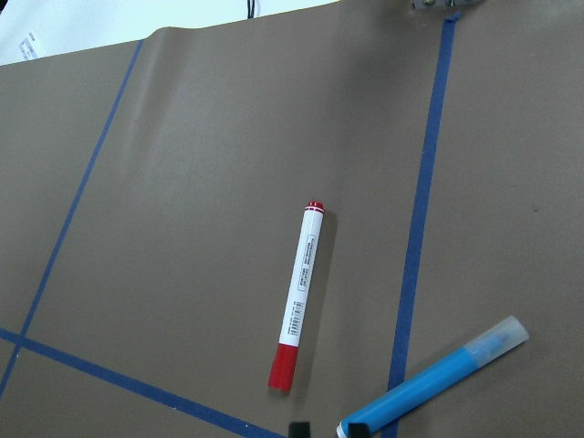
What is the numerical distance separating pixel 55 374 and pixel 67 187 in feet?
0.733

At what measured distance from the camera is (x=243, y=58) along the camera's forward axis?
46.3cm

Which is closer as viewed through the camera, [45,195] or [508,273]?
[508,273]

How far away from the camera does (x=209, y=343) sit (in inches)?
13.85

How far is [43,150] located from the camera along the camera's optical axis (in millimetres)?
576

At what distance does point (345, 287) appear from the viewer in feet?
1.042

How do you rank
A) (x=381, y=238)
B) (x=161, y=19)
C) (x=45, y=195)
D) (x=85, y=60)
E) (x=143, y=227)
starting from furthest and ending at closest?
(x=161, y=19), (x=85, y=60), (x=45, y=195), (x=143, y=227), (x=381, y=238)

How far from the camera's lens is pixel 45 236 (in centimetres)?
50.3

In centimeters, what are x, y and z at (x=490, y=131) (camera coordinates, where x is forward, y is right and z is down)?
(31.2, 14.7, -6.4)

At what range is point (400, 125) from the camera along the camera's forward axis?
347 millimetres

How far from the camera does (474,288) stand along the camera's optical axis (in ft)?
0.913

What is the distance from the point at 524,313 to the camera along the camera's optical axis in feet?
0.856

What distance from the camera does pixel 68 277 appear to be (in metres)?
0.458

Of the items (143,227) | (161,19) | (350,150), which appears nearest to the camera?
(350,150)

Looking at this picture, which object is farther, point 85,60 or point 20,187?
point 85,60

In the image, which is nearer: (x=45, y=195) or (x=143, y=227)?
(x=143, y=227)

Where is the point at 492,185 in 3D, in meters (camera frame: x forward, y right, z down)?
(0.298, 0.142, -0.022)

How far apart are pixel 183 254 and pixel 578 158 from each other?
1.069ft

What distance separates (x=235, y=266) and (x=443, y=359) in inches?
7.25

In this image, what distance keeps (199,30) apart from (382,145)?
1.001 feet

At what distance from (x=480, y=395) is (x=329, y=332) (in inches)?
4.14

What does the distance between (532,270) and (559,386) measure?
6.9cm

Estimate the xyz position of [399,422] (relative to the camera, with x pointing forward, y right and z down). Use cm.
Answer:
(26.9, 6.8, 13.1)
